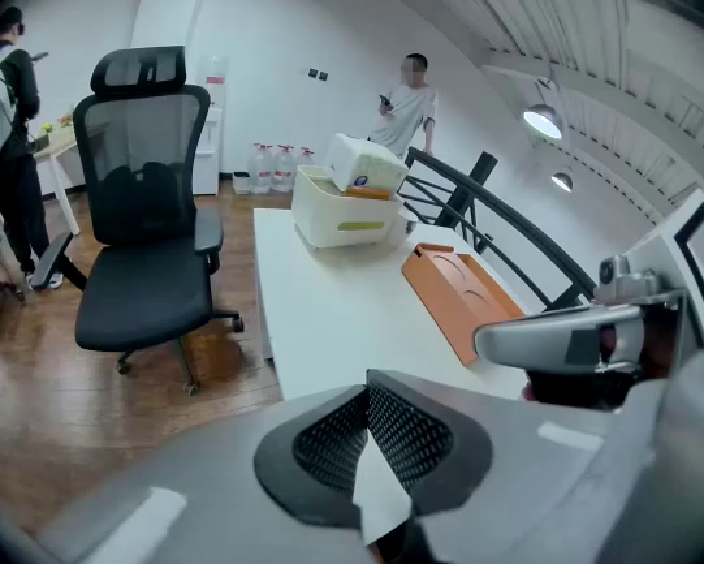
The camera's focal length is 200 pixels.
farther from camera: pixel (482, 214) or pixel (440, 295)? pixel (482, 214)
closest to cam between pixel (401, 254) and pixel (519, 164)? pixel (401, 254)
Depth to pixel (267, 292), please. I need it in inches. about 12.0 in
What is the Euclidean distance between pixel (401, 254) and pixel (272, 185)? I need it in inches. about 88.8 in
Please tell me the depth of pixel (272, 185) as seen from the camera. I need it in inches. about 84.8 in
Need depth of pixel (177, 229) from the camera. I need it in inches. about 25.6 in
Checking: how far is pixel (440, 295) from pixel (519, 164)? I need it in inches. about 189.7 in
